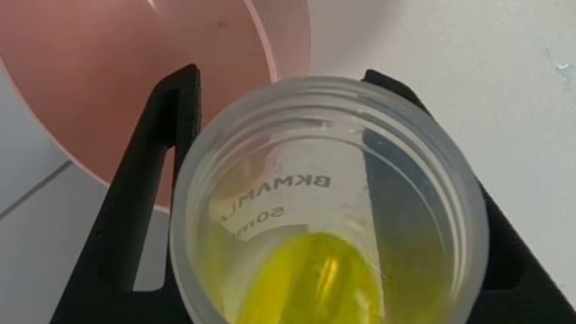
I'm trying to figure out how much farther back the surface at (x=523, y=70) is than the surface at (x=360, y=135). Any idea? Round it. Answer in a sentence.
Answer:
Depth difference is 16 cm.
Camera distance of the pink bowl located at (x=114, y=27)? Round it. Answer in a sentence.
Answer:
I'd estimate 30 cm.
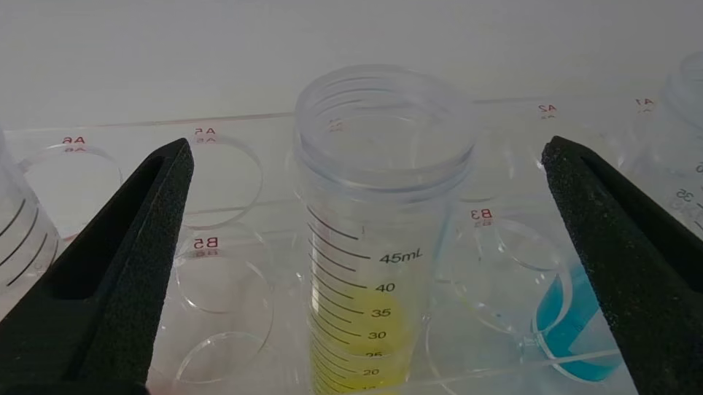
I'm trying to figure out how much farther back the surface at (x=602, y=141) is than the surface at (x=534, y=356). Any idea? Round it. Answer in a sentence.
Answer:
Depth difference is 6 cm.
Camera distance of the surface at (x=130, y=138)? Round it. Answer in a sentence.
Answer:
I'd estimate 21 cm.
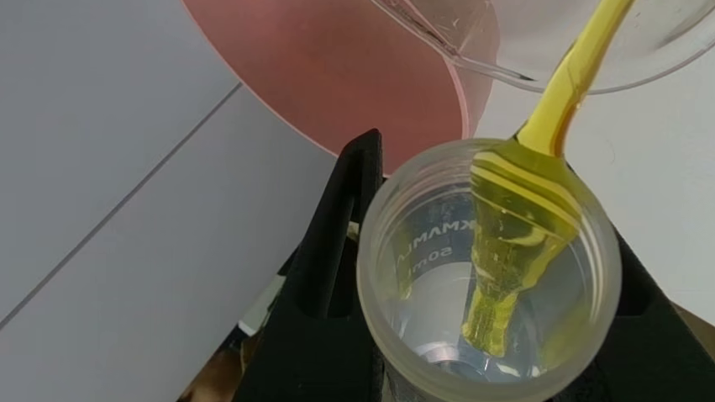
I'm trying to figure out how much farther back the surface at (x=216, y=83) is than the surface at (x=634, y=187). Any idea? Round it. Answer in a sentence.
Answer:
Depth difference is 14 cm.
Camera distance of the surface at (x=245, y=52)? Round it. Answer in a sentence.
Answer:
I'd estimate 27 cm.
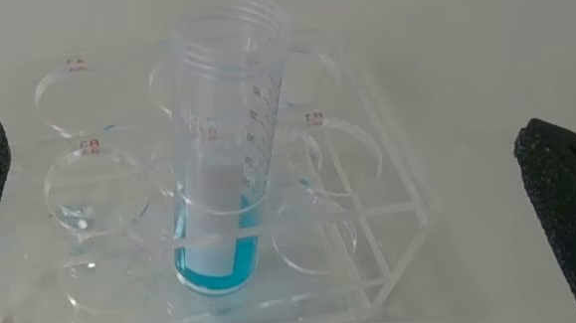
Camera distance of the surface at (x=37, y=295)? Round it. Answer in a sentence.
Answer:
I'd estimate 23 cm.
